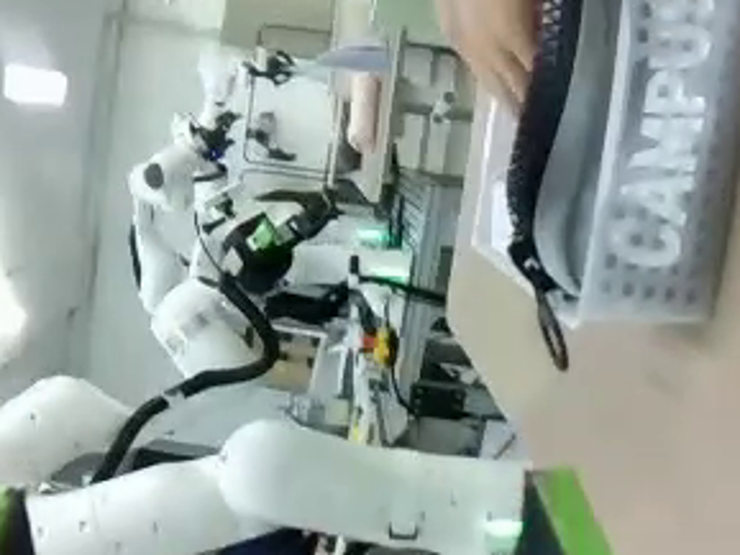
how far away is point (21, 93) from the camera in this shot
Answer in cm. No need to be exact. Around 431 cm.
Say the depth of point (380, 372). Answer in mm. Close to 2610 mm.
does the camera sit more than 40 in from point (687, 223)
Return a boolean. False
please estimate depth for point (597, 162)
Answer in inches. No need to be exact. 18 in, roughly.
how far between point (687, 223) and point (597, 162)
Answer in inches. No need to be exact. Around 2 in.
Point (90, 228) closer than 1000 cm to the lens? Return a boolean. True
